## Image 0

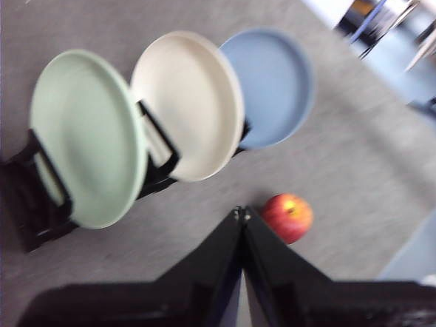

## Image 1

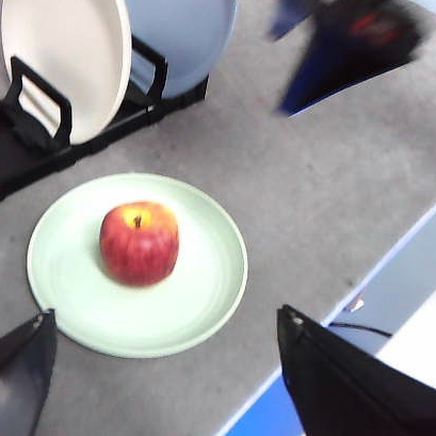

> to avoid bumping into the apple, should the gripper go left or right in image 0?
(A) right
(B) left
(B)
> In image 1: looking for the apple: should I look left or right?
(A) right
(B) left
(B)
